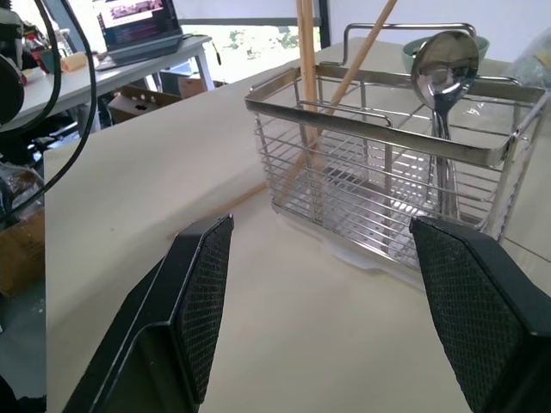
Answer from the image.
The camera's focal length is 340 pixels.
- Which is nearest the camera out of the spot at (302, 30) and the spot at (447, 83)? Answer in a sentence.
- Out of the spot at (302, 30) and the spot at (447, 83), closest to the camera is the spot at (447, 83).
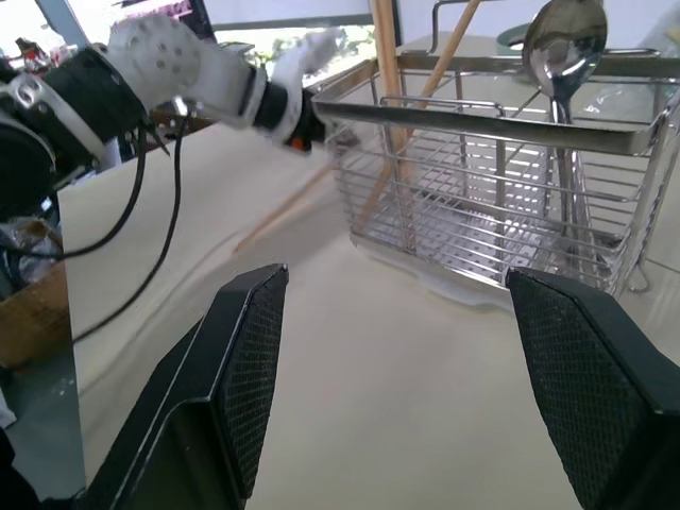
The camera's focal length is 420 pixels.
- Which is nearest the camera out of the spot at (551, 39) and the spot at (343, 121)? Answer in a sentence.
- Out of the spot at (551, 39) and the spot at (343, 121), closest to the camera is the spot at (551, 39).
